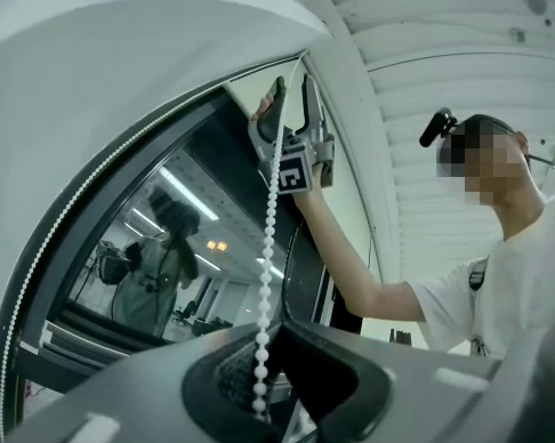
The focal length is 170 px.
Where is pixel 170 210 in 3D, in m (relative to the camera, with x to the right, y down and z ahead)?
(-0.178, -0.020, 0.264)

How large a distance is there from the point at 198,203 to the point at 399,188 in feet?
5.97

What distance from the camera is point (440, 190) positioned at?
4.204 feet

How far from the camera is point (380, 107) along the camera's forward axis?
1051 millimetres

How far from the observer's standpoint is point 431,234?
170.5 centimetres

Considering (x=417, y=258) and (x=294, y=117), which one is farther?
(x=417, y=258)

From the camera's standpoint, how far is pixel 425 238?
70.31 inches

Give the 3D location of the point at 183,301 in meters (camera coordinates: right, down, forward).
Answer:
(-0.160, 0.133, 0.253)

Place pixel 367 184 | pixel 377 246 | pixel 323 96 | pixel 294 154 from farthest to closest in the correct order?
pixel 377 246, pixel 367 184, pixel 323 96, pixel 294 154

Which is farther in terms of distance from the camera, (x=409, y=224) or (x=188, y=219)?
(x=409, y=224)

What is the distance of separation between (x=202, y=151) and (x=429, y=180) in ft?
6.06

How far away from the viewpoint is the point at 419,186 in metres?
1.37

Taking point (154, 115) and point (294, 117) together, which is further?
point (294, 117)

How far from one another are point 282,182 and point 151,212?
0.21 metres

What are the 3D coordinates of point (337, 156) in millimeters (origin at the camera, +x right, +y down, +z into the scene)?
(373, -411, 1027)

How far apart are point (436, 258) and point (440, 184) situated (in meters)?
1.40

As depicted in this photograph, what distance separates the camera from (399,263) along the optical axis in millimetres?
2251

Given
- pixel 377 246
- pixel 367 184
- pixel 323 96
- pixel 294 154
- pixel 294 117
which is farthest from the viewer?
pixel 377 246

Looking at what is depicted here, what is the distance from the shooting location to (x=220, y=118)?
36.2 cm

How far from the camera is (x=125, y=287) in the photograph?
0.630 ft

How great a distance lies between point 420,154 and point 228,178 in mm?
1602

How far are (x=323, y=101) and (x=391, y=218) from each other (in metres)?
1.32

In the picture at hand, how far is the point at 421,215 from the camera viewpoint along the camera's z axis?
5.198ft
